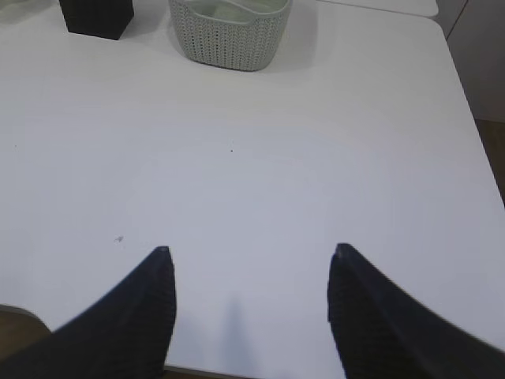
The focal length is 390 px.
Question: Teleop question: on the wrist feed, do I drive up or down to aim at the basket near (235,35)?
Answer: Up

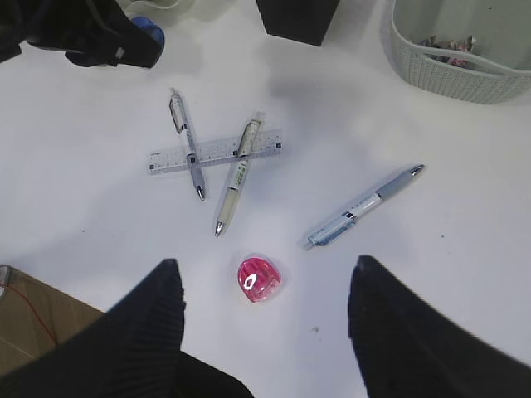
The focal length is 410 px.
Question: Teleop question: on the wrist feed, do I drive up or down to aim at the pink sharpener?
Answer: Down

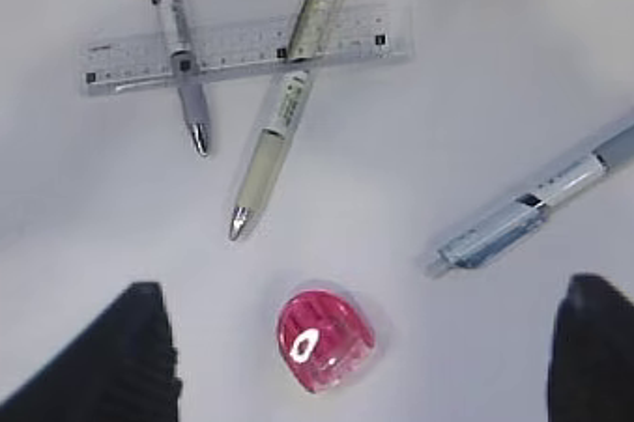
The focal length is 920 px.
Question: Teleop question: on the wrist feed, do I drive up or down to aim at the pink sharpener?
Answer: Down

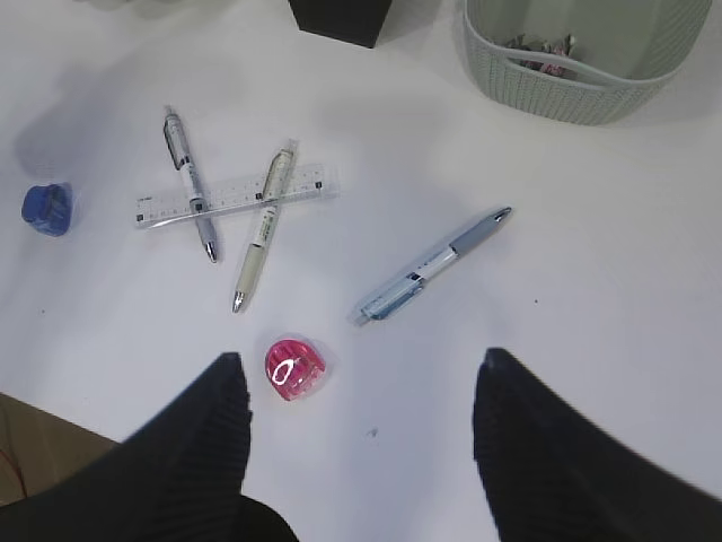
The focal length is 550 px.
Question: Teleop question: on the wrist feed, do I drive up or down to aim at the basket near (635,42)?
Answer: Up

